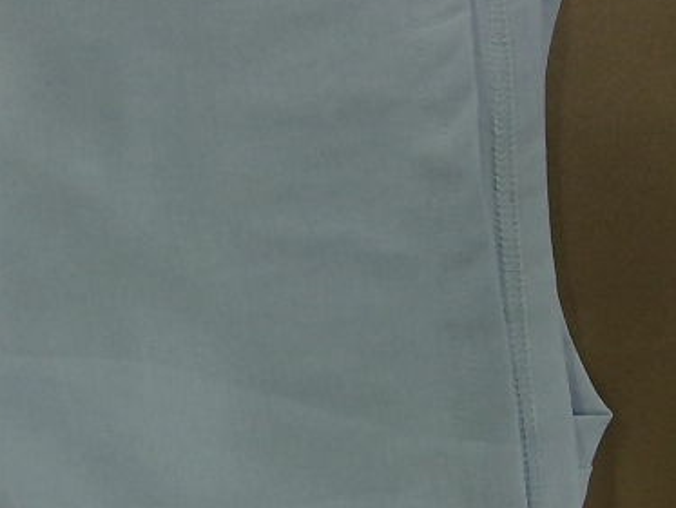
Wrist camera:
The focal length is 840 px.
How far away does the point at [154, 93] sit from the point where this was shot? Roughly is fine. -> Close to 31 cm.
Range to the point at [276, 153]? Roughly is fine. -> Approximately 30 cm.
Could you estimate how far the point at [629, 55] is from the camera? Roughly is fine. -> It's about 29 cm away.
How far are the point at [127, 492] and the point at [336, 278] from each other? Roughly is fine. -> About 11 cm.
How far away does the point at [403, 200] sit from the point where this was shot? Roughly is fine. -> It's roughly 30 cm from the lens.
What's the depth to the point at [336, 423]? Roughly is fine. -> Depth: 29 cm.
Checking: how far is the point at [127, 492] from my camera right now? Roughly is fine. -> Looks like 30 cm.
